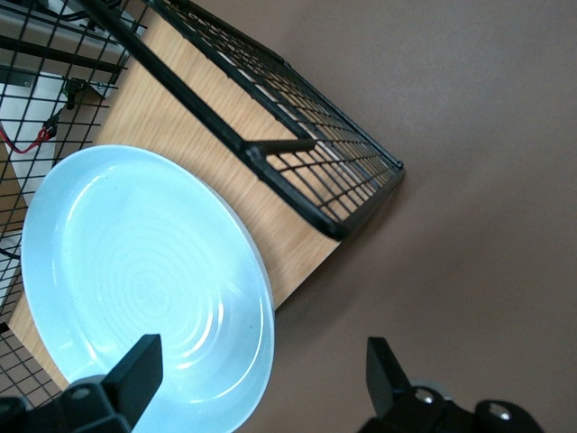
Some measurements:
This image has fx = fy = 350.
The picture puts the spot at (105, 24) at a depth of nine centimetres.
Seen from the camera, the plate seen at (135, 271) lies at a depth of twenty-two centimetres.
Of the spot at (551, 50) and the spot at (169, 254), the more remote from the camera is the spot at (551, 50).
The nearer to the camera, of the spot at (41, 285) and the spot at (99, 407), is the spot at (99, 407).
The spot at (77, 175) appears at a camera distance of twenty-one centimetres.
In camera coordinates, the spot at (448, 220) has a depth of thirty centimetres.
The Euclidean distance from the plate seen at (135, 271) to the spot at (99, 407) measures thirteen centimetres.
